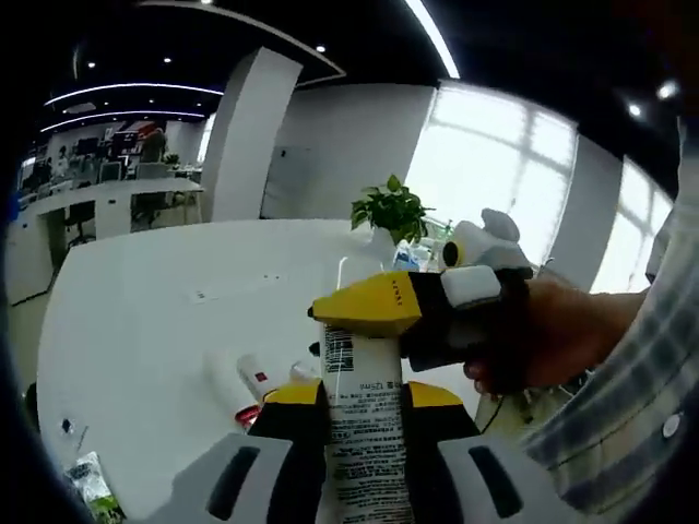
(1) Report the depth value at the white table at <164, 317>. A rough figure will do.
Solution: 0.3 metres
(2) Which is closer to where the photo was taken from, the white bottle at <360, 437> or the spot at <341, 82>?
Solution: the white bottle at <360, 437>
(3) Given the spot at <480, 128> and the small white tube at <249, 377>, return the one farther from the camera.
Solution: the spot at <480, 128>
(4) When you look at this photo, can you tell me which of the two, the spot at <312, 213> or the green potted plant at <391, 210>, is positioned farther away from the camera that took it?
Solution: the spot at <312, 213>
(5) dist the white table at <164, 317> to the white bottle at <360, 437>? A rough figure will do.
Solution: 0.5 metres
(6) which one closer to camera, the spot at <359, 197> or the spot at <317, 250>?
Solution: the spot at <317, 250>
